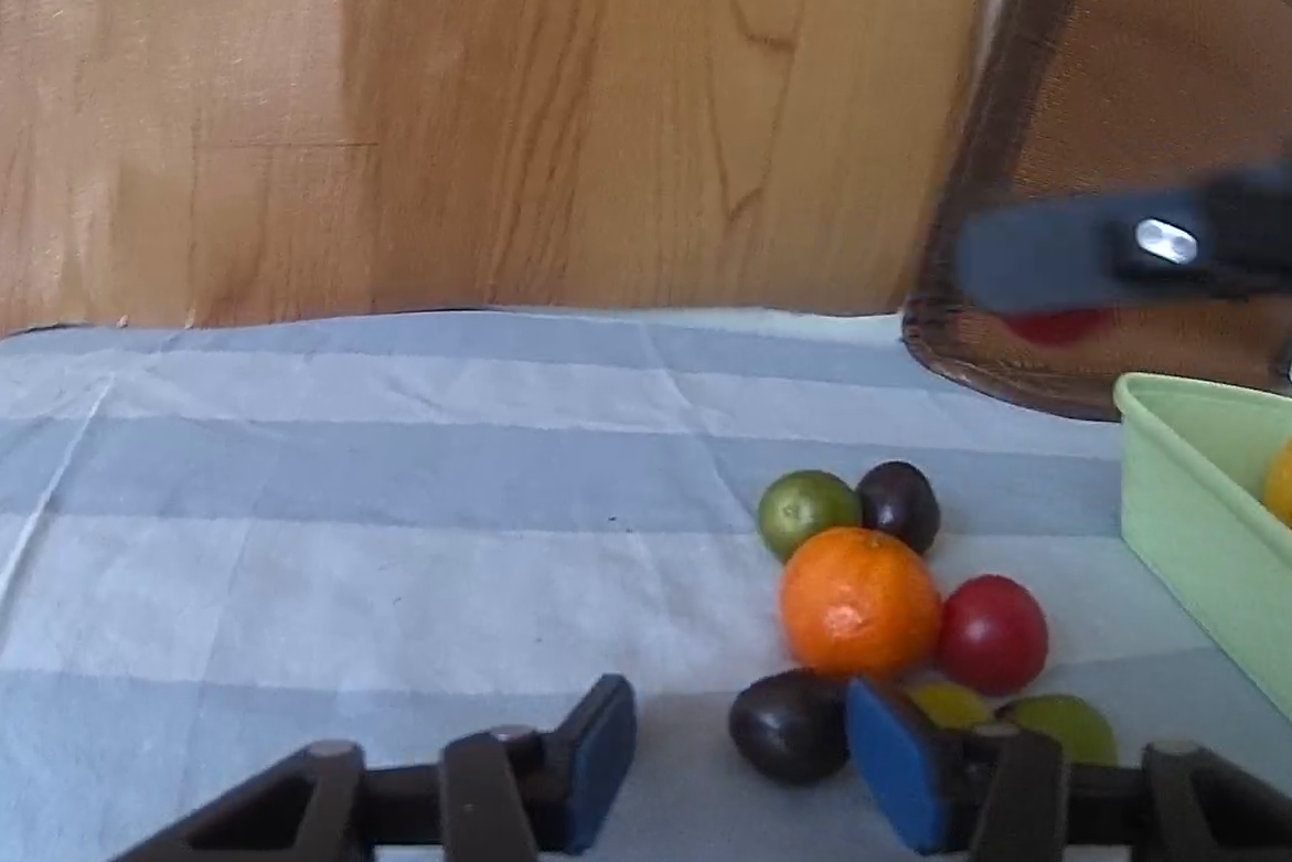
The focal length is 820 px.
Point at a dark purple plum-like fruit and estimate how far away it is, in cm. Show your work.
Location: (898, 507)
Edge pixels: (859, 481), (940, 521)
Apparent span = sqrt((940 - 859)^2 + (521 - 481)^2) = 90 px
Actual span ≈ 2.6 cm
Distance = focal length * actual span / apparent span = 820 * 2.6 / 90 = 23.7 cm
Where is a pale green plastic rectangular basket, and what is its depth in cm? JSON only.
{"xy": [1251, 617], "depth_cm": 21.9}
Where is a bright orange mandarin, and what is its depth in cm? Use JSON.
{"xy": [860, 603], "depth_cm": 17.8}
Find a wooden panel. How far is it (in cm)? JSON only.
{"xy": [345, 21], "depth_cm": 26.4}
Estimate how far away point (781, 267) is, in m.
0.400
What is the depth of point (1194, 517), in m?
0.238
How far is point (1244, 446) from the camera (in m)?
0.317
